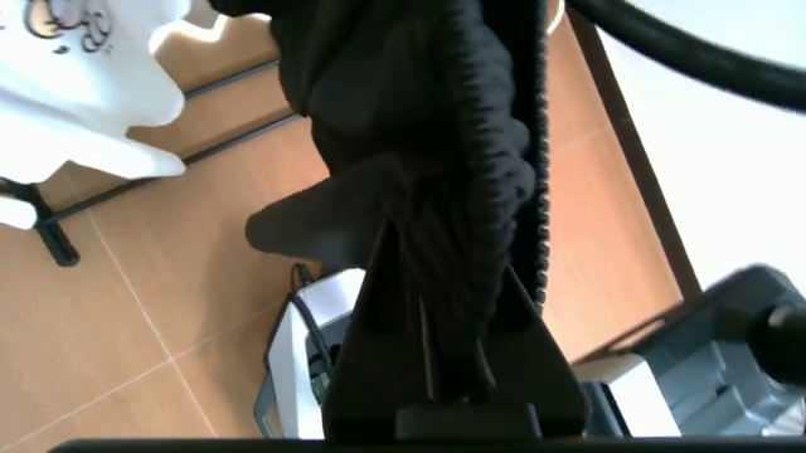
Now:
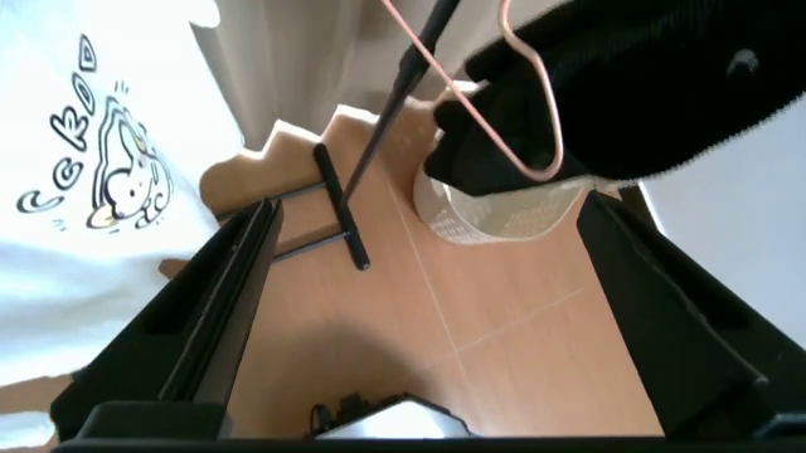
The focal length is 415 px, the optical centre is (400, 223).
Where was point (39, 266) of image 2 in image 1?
out of view
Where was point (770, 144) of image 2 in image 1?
out of view
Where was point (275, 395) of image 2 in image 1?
[258, 271]
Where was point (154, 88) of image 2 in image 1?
out of view
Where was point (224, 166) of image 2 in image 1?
[178, 48]
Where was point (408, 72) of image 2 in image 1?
out of view
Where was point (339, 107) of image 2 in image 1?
out of view
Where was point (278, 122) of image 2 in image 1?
out of view
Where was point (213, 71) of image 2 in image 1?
out of view
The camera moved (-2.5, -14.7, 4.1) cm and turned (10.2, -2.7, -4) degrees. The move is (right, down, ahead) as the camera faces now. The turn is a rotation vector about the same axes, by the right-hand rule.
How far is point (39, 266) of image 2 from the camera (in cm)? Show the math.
In image 1: out of view, so can't triangulate
Depth by eye ≈ 35.3 cm
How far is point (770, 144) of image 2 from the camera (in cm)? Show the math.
In image 1: out of view, so can't triangulate
Depth by eye ≈ 103.0 cm
